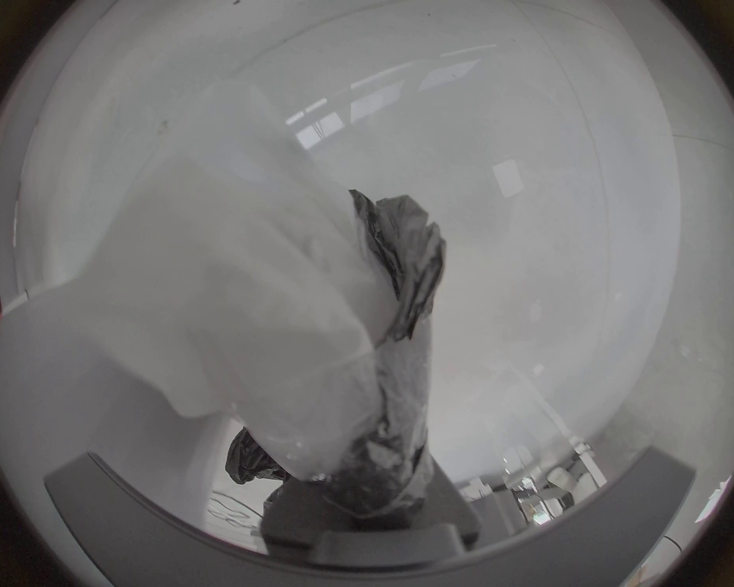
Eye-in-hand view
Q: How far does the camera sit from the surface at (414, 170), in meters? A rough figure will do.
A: The surface at (414, 170) has a depth from the camera of 0.14 m.
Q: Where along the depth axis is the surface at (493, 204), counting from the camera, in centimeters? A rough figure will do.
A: The camera sees the surface at (493, 204) at a depth of 15 cm.
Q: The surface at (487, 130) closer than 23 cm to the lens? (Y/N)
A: Y
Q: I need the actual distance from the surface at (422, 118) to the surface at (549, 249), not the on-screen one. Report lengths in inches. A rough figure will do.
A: The Euclidean distance from the surface at (422, 118) to the surface at (549, 249) measures 7 in.
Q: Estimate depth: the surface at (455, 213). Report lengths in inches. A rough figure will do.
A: In camera coordinates, the surface at (455, 213) has a depth of 6 in.
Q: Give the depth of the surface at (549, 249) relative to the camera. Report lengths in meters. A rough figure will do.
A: From the viewpoint of this photo, the surface at (549, 249) is 0.16 m away.
